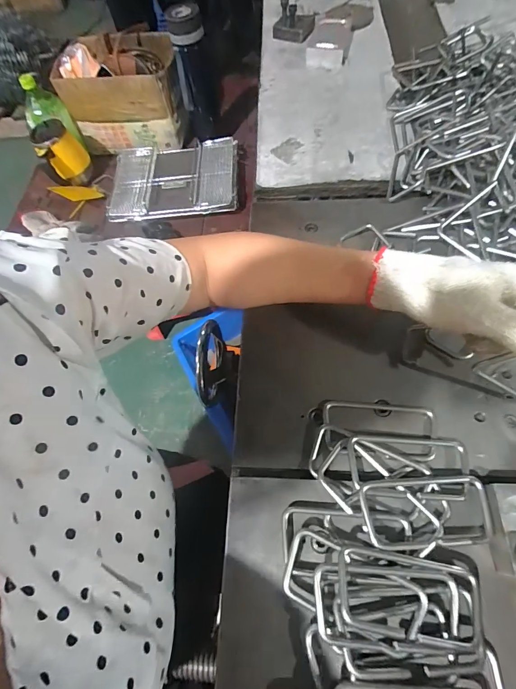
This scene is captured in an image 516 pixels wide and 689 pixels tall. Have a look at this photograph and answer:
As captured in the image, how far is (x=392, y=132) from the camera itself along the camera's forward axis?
0.552m

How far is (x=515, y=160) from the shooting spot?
43.1 cm

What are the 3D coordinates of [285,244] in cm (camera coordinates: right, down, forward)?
(2.9, -10.3, 36.5)

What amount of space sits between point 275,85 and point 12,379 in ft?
2.135

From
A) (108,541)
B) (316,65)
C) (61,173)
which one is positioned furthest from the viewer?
(61,173)

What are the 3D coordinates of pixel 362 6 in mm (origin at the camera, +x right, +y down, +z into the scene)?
(220, -709, 742)

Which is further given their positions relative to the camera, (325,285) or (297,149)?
(297,149)

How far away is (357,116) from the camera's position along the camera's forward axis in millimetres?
567

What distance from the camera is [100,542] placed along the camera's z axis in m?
0.270

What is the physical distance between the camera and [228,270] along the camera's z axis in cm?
38.8

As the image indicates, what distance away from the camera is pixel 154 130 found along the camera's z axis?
92.8 centimetres

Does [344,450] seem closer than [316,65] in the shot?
Yes

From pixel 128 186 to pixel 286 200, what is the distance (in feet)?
1.833

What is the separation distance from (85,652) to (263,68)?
836 mm

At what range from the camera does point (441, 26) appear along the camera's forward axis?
75.5cm

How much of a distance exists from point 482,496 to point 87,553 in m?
0.313

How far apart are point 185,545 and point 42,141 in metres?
0.953

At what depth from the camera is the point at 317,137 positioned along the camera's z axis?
0.545 meters

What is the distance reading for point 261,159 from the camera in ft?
1.747

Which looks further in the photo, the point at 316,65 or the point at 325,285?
the point at 316,65

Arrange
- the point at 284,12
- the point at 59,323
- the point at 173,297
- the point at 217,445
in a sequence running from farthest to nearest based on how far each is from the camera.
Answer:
the point at 217,445 > the point at 284,12 > the point at 173,297 > the point at 59,323

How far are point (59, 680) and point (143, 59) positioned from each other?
3.747 feet

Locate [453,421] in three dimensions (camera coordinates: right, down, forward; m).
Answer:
(0.188, 0.074, 0.339)
